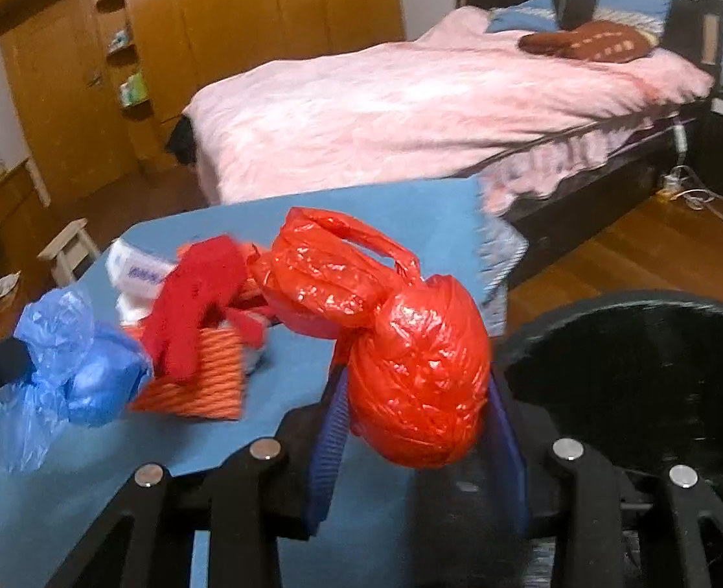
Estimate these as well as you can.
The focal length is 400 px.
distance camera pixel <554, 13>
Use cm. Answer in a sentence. The range from the camera to pixel <554, 13> is 163.2 cm.
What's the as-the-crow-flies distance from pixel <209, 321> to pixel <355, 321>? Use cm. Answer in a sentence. Taking depth into account, pixel <209, 321> and pixel <355, 321> are 20.9 cm apart.
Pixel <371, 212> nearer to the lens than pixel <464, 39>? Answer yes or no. yes
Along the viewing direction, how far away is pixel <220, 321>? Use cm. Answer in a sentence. The estimated depth of pixel <220, 321> from the camera is 28.4 cm.
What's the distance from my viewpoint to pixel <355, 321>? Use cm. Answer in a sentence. Pixel <355, 321> has a depth from the camera of 10.5 cm.
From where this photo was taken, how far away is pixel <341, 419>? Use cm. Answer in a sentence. Judging by eye, pixel <341, 419> is 10.0 cm from the camera.
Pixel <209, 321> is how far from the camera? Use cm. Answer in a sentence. From the lens, pixel <209, 321> is about 28.1 cm away.
